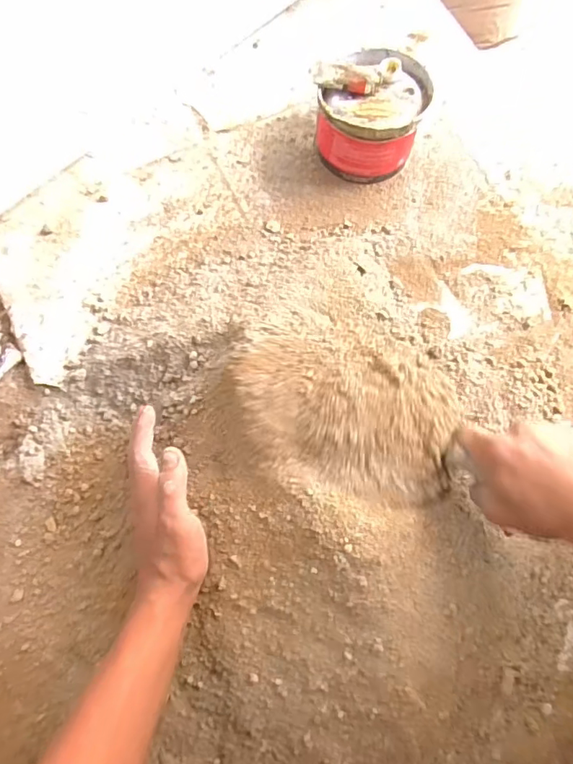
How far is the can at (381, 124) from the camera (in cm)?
60.6
